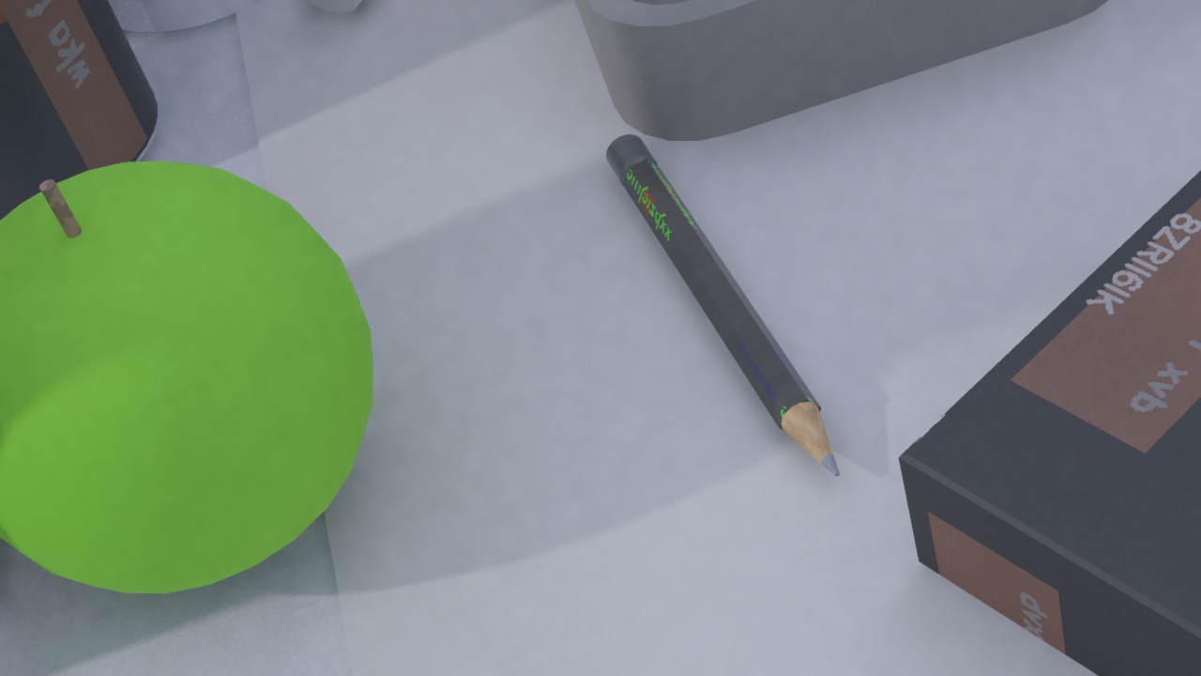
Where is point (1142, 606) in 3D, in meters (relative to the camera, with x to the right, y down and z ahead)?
(0.074, 0.036, 0.277)

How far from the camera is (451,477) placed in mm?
359

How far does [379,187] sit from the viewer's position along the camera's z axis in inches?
16.48

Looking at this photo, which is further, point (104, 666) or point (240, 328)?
point (104, 666)

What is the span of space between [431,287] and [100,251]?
90mm

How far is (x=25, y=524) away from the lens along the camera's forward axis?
32.0 centimetres

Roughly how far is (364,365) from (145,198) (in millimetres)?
45

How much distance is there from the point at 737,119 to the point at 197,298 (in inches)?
5.18

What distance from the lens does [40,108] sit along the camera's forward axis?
0.414m

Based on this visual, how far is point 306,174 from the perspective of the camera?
1.401ft

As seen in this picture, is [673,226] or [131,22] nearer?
[673,226]

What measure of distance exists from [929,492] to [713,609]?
0.141 feet

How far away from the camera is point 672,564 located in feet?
1.096

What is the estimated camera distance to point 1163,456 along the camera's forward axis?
0.292 m

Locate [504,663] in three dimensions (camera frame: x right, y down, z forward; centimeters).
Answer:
(-1.5, 5.2, 32.8)

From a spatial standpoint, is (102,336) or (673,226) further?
(673,226)

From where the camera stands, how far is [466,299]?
1.277 ft
